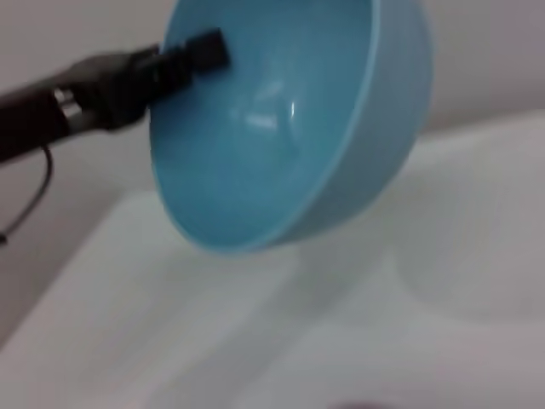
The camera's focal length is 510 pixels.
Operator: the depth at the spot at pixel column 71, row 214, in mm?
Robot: 855 mm.
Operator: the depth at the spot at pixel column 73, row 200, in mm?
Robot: 818 mm.
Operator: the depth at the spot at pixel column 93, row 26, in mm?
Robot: 531 mm.
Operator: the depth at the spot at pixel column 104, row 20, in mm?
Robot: 524 mm.
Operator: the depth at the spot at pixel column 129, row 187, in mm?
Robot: 741 mm.
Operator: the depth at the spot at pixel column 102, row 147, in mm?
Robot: 689 mm.
